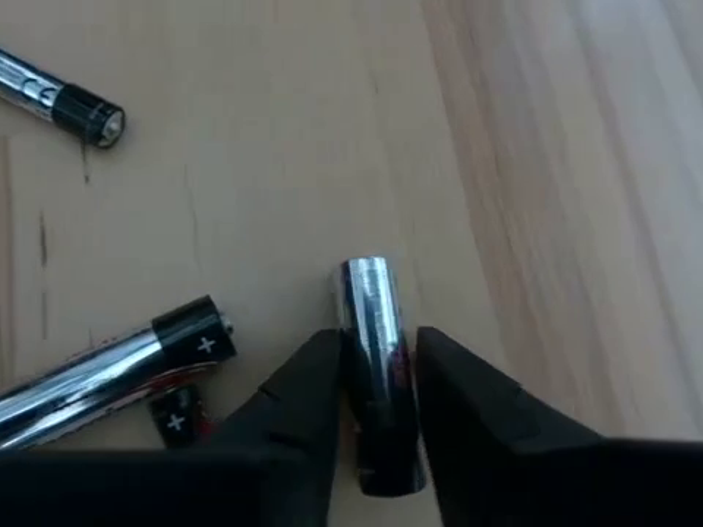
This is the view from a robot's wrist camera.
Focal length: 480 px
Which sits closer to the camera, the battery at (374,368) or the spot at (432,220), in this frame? The battery at (374,368)
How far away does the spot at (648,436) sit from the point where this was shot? About 0.117 m
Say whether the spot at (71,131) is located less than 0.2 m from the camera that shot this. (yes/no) Yes
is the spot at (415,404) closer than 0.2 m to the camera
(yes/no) Yes
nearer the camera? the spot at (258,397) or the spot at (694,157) The spot at (258,397)
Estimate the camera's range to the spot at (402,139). About 0.117 m
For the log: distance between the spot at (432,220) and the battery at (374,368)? About 0.042 m
